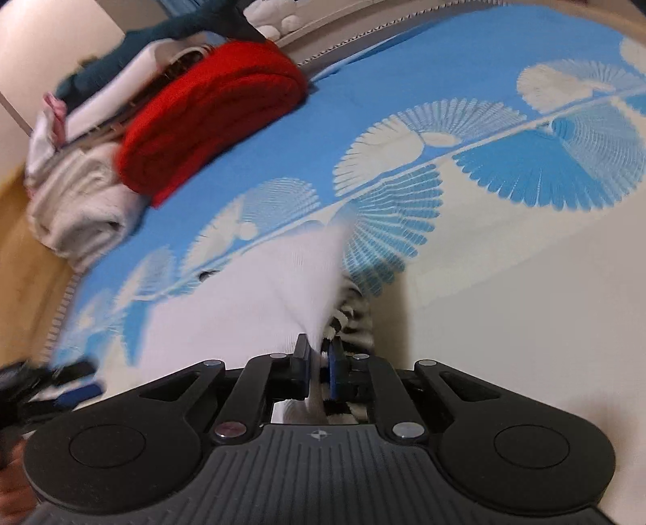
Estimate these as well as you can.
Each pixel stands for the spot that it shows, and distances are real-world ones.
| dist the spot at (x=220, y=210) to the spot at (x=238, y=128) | 30 centimeters |
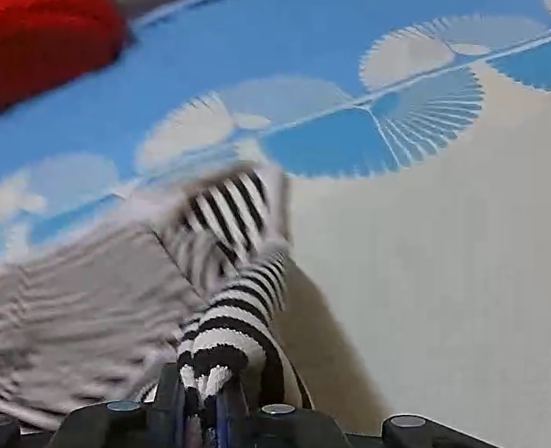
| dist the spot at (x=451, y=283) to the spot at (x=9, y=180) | 66 centimeters |
